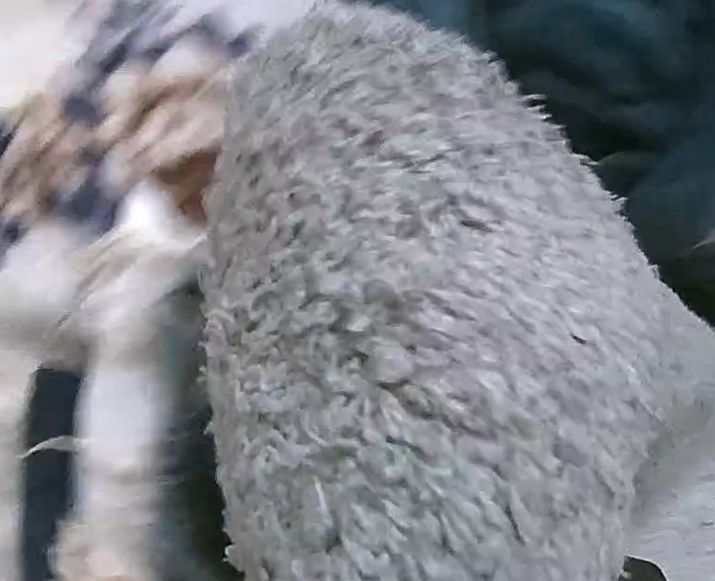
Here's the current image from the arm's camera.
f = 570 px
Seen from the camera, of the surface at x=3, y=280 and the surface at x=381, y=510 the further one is the surface at x=3, y=280.
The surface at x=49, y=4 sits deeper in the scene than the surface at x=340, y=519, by 19.4 cm.
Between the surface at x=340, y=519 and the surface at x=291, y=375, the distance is 2.4 cm.
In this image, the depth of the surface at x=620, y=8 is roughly 44.5 cm.
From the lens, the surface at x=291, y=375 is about 8.9 cm away.
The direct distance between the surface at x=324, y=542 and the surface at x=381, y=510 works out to 0.9 cm.
